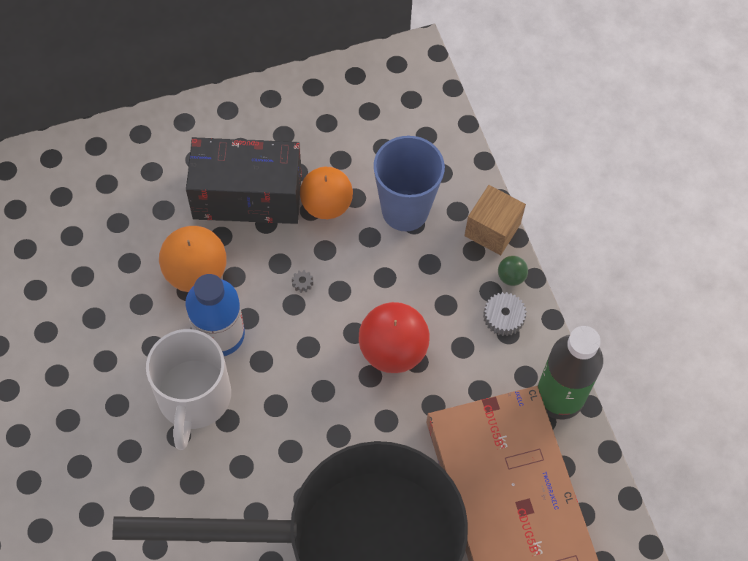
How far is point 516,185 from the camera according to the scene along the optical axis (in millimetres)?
2440

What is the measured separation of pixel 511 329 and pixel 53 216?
21.15 inches

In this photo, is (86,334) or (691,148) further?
(691,148)

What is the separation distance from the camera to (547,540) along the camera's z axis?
1277 millimetres

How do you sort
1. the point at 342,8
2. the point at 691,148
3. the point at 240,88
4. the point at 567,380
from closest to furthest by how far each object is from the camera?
the point at 567,380
the point at 240,88
the point at 342,8
the point at 691,148

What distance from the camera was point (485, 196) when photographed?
1.423 meters

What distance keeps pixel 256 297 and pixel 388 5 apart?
498 millimetres

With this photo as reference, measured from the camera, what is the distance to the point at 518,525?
1.283 metres

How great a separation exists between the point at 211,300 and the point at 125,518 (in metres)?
0.235

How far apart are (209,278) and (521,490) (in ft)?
1.265

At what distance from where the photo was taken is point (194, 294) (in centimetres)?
130.5

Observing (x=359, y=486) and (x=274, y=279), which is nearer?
(x=359, y=486)

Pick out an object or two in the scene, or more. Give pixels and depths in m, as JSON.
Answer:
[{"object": "cube", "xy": [494, 220], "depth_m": 1.411}, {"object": "ball", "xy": [513, 270], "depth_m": 1.402}]

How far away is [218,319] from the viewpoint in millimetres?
1307

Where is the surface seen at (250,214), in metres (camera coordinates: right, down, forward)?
(-0.140, -0.075, 1.440)

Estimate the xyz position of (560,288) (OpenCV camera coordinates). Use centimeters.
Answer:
(34.5, 1.6, 234.8)

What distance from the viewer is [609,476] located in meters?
1.338

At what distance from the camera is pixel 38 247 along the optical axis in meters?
1.439
